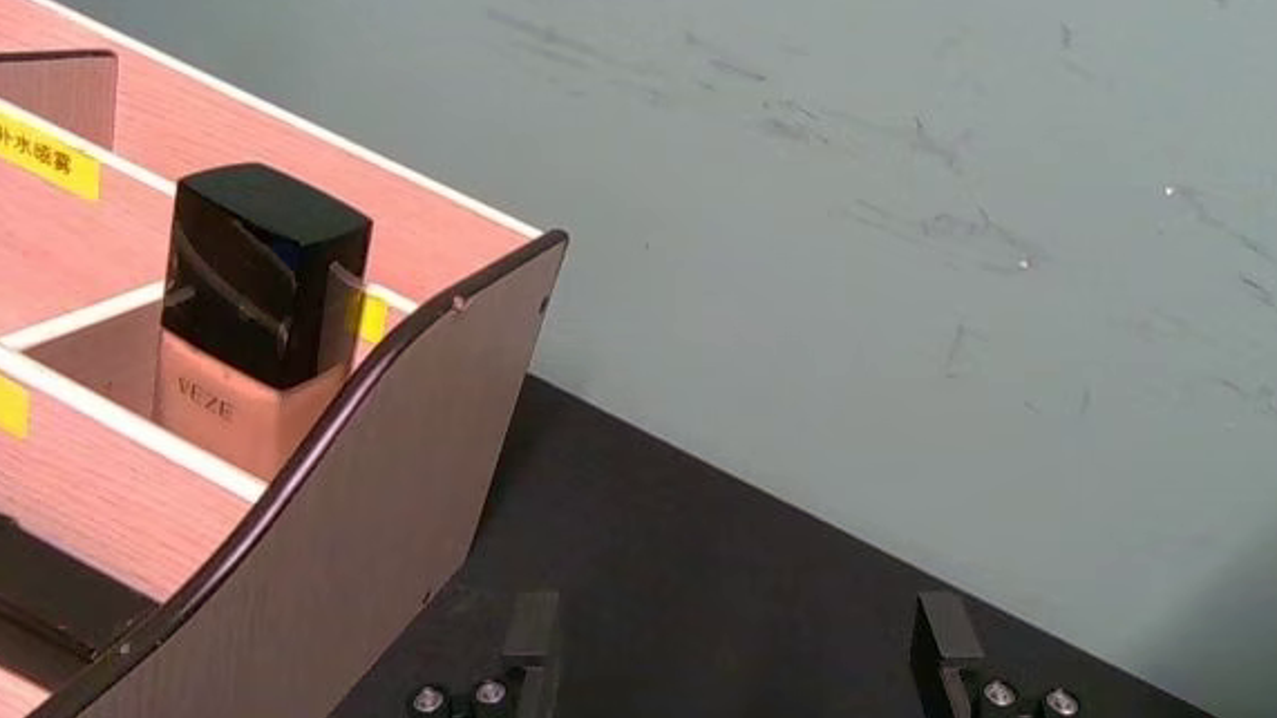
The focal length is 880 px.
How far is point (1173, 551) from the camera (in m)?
0.418
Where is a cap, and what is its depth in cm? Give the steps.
Pixel: (267, 251)
Edge pixels: (252, 375), (278, 171)
Span in pixels = sqrt((278 - 252)^2 + (375 - 171)^2) = 206 px
True span: about 4.9 cm
Distance = focal length * true span / span in pixels = 880 * 4.9 / 206 = 20.9 cm
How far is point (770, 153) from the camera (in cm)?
40.3
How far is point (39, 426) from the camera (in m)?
0.188
